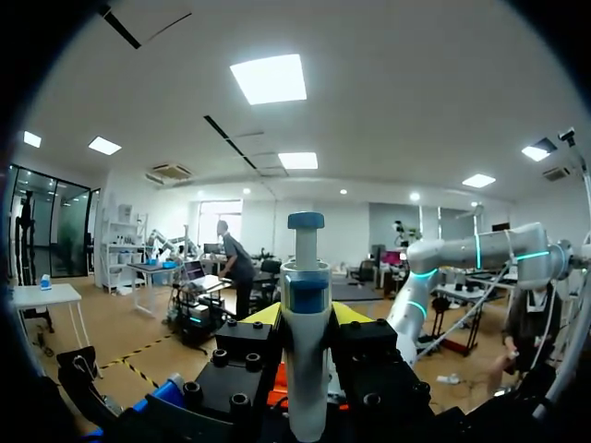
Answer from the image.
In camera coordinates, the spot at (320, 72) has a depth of 1.246m.
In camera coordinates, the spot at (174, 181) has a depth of 3.927m.
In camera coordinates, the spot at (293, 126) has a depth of 2.148m.
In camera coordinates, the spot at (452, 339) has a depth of 1.831m.
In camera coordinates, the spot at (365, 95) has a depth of 1.483m.
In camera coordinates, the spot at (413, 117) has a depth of 1.660m.
